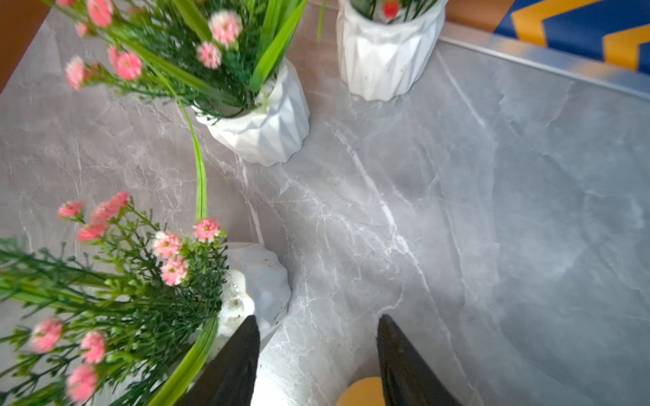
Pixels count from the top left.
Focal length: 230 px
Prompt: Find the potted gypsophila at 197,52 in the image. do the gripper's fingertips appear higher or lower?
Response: In the image, the gripper's fingertips appear lower than the potted gypsophila at 197,52.

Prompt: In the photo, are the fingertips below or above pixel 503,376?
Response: The fingertips appear above pixel 503,376 in the photo.

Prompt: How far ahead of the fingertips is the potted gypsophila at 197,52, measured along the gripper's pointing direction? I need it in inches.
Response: About 2.8 inches along the axis.

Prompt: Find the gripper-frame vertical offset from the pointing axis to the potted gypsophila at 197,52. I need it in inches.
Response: It's 3.9 inches up in the gripper's frame.

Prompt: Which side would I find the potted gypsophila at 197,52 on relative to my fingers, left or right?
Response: Left for the potted gypsophila at 197,52.

